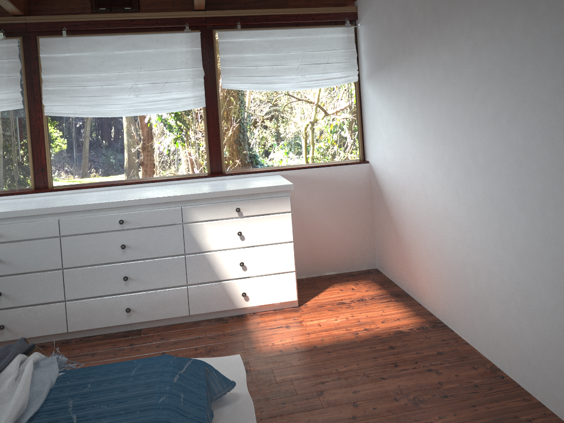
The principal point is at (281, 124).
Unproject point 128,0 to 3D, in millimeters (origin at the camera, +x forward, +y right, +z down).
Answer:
(3899, -1245, -1006)

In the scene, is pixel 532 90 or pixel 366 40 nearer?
pixel 532 90

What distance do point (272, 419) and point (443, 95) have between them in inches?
75.3

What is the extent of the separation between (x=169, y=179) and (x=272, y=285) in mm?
1172

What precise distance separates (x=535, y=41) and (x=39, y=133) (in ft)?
11.3

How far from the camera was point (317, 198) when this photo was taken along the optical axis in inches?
158

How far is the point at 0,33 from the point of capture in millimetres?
3607

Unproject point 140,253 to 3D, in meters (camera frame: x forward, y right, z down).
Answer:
(3.19, -0.94, 0.86)

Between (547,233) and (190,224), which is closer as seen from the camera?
(547,233)

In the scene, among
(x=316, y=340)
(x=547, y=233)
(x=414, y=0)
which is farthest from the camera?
(x=414, y=0)

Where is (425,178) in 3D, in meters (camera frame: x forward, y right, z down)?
(3.12, 0.93, 0.35)

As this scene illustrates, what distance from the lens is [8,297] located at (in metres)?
3.05

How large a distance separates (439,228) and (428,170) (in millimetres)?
363

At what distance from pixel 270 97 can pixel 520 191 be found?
2.28 meters

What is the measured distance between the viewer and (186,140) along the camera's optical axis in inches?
155

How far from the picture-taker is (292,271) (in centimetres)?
340

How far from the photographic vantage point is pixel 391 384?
7.84ft

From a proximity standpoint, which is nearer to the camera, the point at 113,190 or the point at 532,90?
the point at 532,90

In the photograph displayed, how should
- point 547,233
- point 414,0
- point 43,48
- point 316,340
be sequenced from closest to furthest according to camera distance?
point 547,233 < point 316,340 < point 414,0 < point 43,48

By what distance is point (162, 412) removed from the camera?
179 centimetres

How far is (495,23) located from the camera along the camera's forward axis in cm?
229

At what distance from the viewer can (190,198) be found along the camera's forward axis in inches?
128

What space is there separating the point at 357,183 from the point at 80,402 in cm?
268
